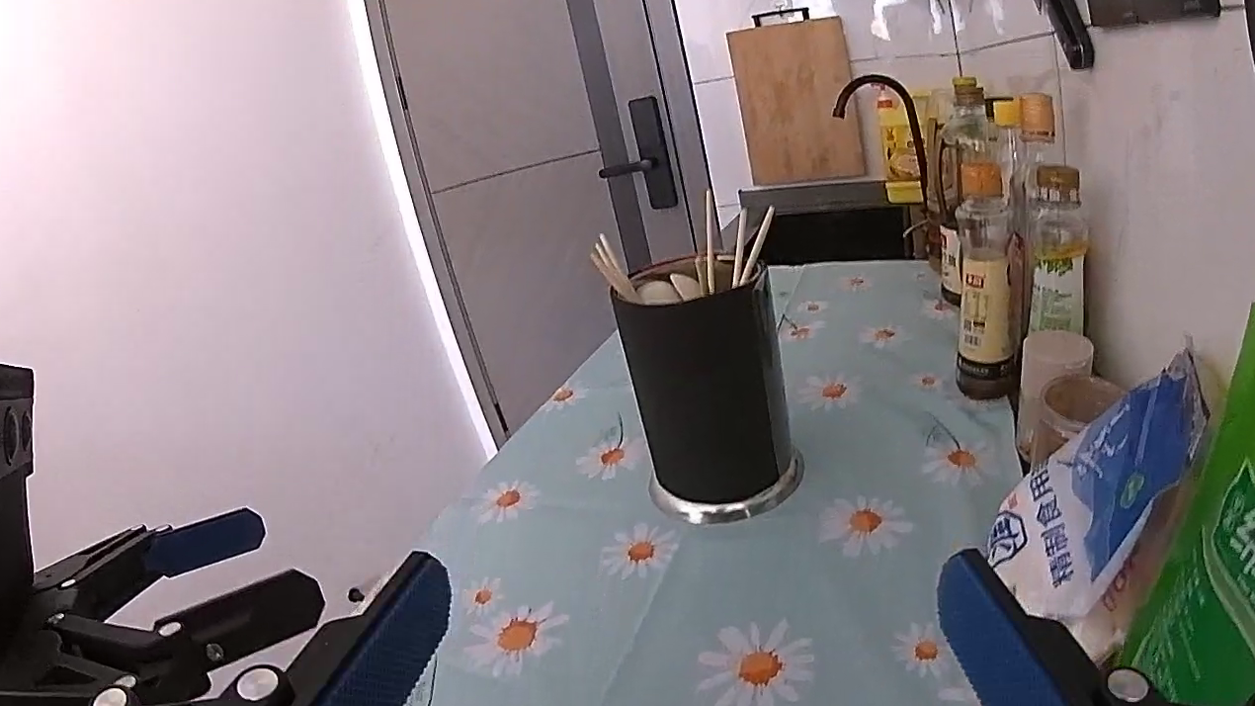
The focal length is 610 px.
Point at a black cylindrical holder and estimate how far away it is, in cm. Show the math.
Location: (705, 366)
Edges: (637, 405), (783, 379)
Apparent span = sqrt((783 - 637)^2 + (405 - 379)^2) = 148 px
True span: about 10.1 cm
Distance = focal length * true span / apparent span = 610 * 10.1 / 148 = 41.6 cm
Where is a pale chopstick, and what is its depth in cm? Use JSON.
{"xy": [737, 263], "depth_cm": 42.5}
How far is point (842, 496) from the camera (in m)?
0.42
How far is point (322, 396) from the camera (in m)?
1.46
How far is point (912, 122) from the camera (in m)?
1.03
